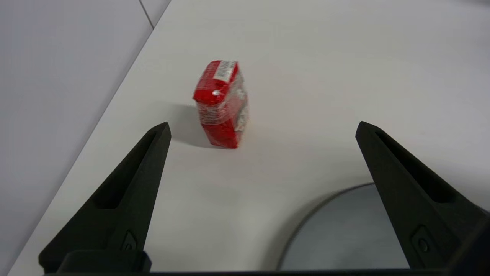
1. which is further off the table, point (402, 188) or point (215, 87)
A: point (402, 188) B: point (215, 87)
A
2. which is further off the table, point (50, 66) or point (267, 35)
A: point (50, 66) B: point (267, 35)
A
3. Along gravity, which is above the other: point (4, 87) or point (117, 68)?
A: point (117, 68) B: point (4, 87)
B
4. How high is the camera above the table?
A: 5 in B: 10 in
B
